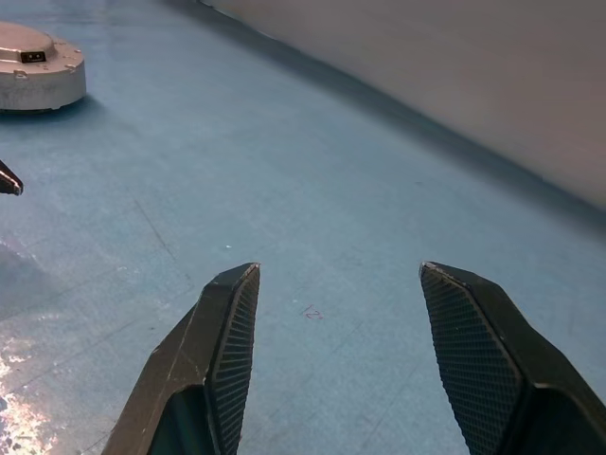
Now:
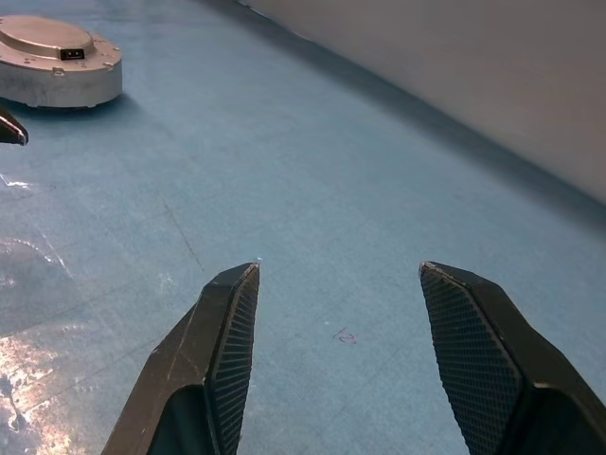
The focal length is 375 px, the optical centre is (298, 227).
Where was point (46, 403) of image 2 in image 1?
[27, 385]
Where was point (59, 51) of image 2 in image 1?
[19, 54]
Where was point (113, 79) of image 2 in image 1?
[76, 80]
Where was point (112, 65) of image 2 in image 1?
[74, 67]
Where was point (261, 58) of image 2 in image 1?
[226, 57]
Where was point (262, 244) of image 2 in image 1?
[231, 232]
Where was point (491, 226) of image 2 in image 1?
[450, 208]
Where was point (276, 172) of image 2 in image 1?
[243, 165]
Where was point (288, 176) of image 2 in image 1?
[255, 169]
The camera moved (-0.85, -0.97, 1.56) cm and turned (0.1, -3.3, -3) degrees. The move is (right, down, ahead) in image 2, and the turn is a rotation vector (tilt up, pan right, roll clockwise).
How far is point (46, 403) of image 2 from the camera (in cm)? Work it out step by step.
Same point in image 1: (27, 385)
Lens distortion: small
With the camera's turn undone = (27, 385) rotated by (-0.1, 3.3, 3) degrees = (51, 366)
Disparity in y = 366 - 403 = -37 px
Pixels from centre = 366 - 227 = 139 px
Depth = (focal length · move down - pixels from centre · move ahead) / disparity = (375 · (-0.97) - 139 · 1.56) / (-37) = (-363.75 - 216.84) / (-37) = -580.59 / (-37) = 15.7 cm
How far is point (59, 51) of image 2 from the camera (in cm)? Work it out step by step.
Same point in image 1: (19, 54)
Lens distortion: small
With the camera's turn undone = (19, 54) rotated by (-0.1, 3.3, 3) degrees = (60, 48)
Disparity in y = 48 - 51 = -3 px, too small to triangulate
Estimated depth ≈ 30.6 cm
